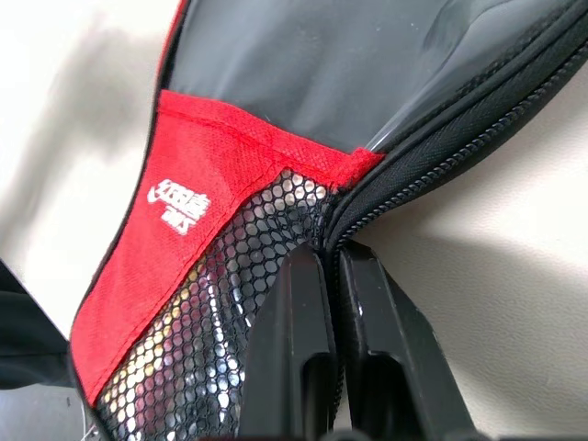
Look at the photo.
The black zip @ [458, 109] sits 0.07 m from the camera.
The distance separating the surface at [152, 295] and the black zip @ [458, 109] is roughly 0.11 m.
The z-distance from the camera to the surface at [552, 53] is 0.07 m.
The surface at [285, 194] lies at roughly 0.10 m from the camera.
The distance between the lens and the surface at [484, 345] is 0.09 m.
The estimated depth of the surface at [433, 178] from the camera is 0.08 m.
